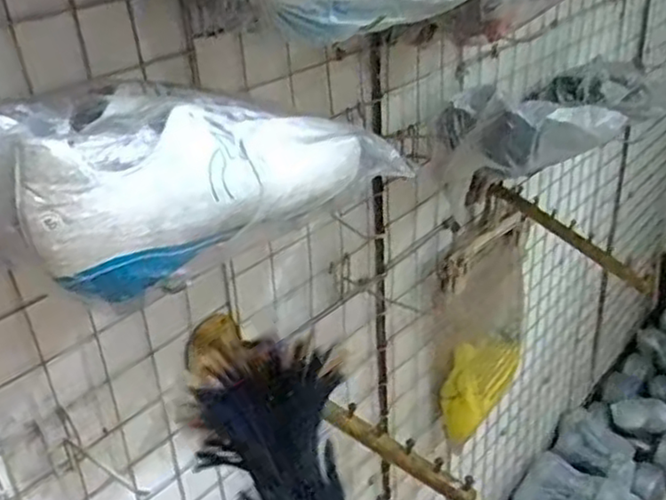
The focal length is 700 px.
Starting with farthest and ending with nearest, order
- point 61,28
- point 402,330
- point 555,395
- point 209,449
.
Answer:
point 555,395 > point 402,330 > point 61,28 > point 209,449

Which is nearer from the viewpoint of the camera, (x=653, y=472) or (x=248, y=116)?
(x=248, y=116)

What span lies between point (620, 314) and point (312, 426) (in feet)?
5.376

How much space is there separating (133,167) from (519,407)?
1.323 meters

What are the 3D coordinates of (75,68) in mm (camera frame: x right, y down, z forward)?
(-190, -134, 520)

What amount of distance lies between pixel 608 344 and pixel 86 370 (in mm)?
1558

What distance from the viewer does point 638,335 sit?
2031 mm

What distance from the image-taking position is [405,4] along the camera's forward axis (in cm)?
51.3

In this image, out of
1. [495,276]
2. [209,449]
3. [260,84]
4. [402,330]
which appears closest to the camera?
[209,449]

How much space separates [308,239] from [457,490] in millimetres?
313

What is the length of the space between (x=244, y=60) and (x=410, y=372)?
1.924 feet

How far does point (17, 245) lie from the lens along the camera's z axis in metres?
0.388

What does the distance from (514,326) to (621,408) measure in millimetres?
775

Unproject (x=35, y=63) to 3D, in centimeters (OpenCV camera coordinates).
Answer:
(-20.9, -13.1, 49.4)

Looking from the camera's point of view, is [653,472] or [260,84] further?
[653,472]

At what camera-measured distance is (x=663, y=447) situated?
1.788 metres

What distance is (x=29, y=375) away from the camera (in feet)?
1.871

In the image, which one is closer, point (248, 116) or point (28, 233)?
point (28, 233)

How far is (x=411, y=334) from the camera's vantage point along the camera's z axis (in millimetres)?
1018

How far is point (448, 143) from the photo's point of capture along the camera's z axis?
80.1cm

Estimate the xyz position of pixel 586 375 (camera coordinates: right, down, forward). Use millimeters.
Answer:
(639, 317, 1771)

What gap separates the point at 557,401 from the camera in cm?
170.4

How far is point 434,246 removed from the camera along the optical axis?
1.031 metres
